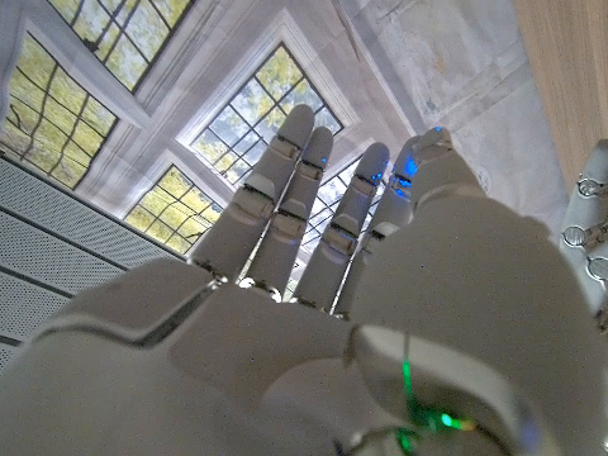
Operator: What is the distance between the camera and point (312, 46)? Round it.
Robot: That's 45 centimetres.
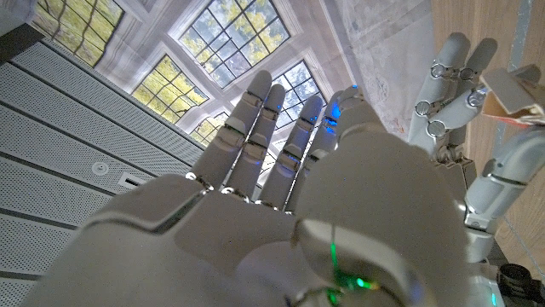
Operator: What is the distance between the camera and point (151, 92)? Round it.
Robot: That's 70 centimetres.
